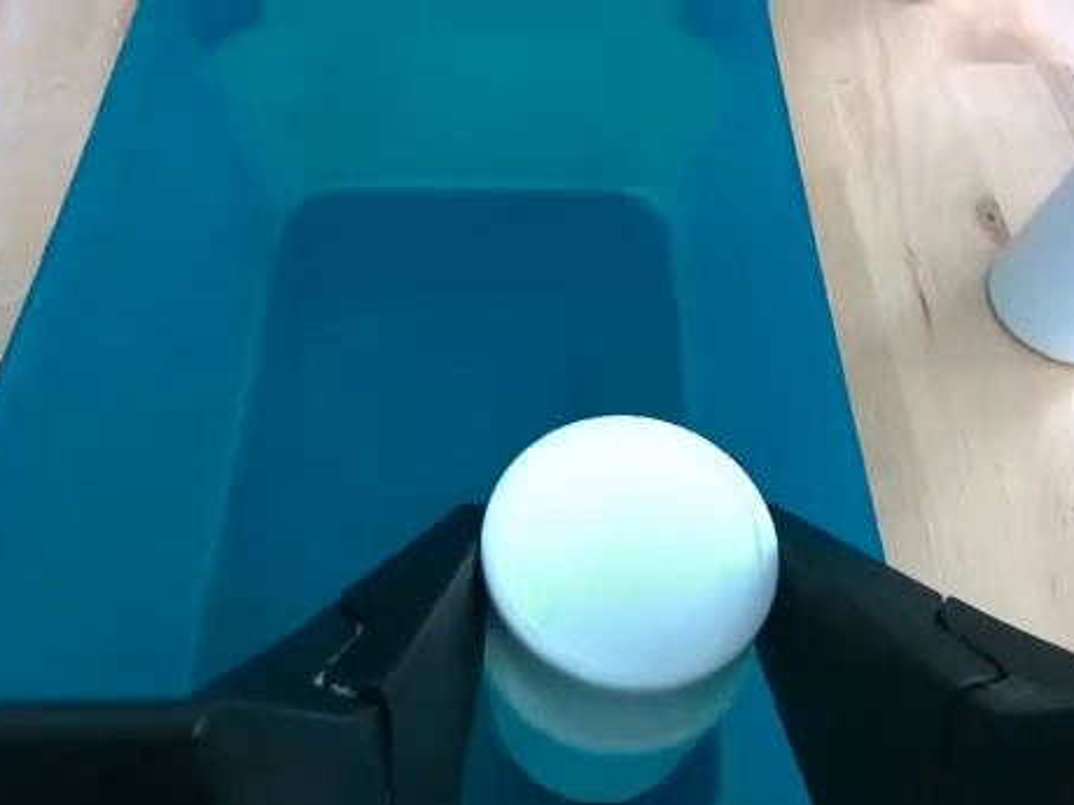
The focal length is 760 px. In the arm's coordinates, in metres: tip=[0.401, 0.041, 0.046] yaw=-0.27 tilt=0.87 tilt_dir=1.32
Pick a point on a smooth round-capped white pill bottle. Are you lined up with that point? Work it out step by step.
Smooth round-capped white pill bottle: at (631, 561)
Where the gripper would land if lowered vertically: (632, 545)
Offset right in the picture ≈ -0.002 m
Offset up in the picture ≈ -0.008 m
Picture right, in the arm's axes = (cos(yaw), sin(yaw)) = (cos(-0.27), sin(-0.27)) = (0.964, -0.267)
Picture up, in the arm's axes = (-sin(yaw), cos(yaw)) = (0.267, 0.964)
Move = offset right · picture right + offset up · picture up = -0.002 · (0.964, -0.267) + (-0.008) · (0.267, 0.964) = (-0.004, -0.007) m
New position = tip + move = (0.401, 0.041) + (-0.004, -0.007) = (0.397, 0.034) m
Length of the move = √((-0.004)² + (-0.007)²) = 0.008 m
Lined up (within 0.02 m)? 0.008 < 0.02, so yes
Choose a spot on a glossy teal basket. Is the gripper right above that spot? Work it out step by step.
Glossy teal basket: at (96, 444)
Where the gripper would land if lowered vertically: (632, 545)
Offset right in the picture ≈ -0.090 m
Offset up in the picture ≈ 0.021 m
Picture right, in the arm's axes = (cos(yaw), sin(yaw)) = (cos(-0.27), sin(-0.27)) = (0.964, -0.267)
Picture up, in the arm's axes = (-sin(yaw), cos(yaw)) = (0.267, 0.964)
Move = offset right · picture right + offset up · picture up = -0.090 · (0.964, -0.267) + 0.021 · (0.267, 0.964) = (-0.081, 0.044) m
New position = tip + move = (0.401, 0.041) + (-0.081, 0.044) = (0.320, 0.085) m
Length of the move = √((-0.081)² + 0.044²) = 0.092 m
Lined up (within 0.02 m)? 0.092 ≥ 0.02, so no
